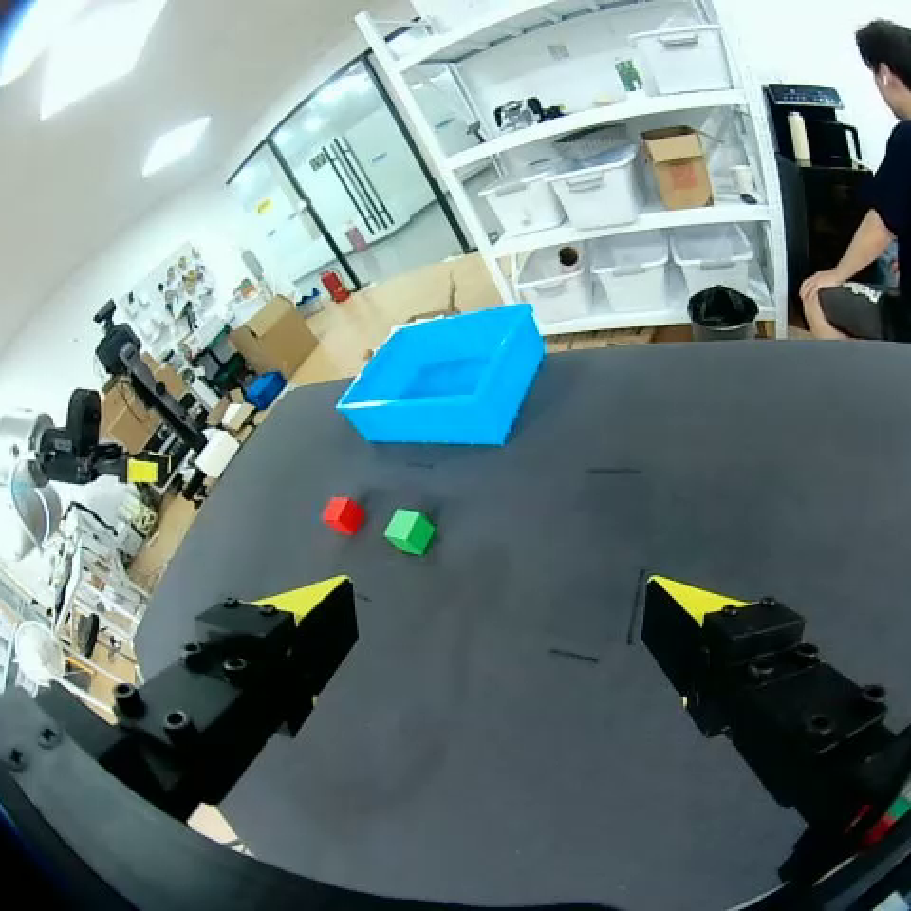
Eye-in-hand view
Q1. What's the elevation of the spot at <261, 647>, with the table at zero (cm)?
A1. 22 cm

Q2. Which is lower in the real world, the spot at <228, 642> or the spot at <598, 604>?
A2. the spot at <598, 604>

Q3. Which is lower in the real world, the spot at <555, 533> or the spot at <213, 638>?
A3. the spot at <555, 533>

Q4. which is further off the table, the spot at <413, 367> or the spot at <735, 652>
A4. the spot at <735, 652>

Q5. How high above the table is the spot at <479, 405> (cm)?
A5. 6 cm

